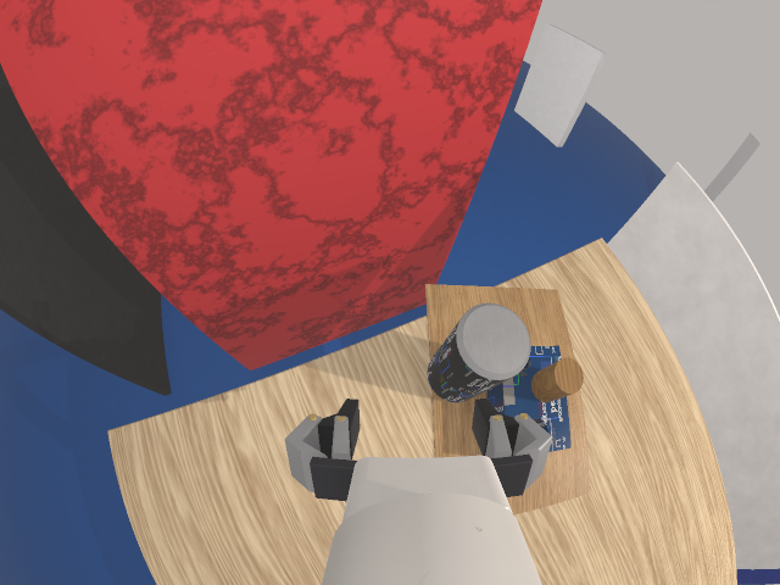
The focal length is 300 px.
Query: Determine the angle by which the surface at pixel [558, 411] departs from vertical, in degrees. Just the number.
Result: 90
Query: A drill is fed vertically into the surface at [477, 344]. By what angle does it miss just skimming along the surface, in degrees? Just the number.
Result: 90
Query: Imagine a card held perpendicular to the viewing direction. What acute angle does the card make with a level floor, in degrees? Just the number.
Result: 29
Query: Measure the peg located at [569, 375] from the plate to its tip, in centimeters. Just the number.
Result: 4.6
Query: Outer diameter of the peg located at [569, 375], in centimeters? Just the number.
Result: 3.7
